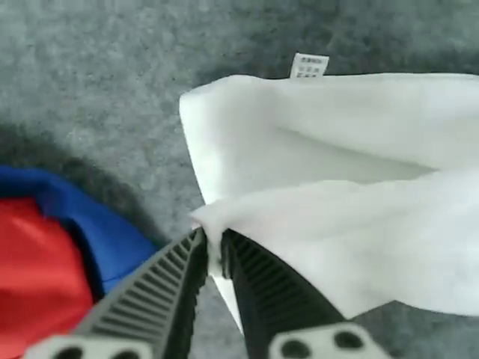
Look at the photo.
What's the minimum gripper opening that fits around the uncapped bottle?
I'd need a view that shows the uncapped bottle, and this one doesn't.
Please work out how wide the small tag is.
Probably around 0.011 meters.
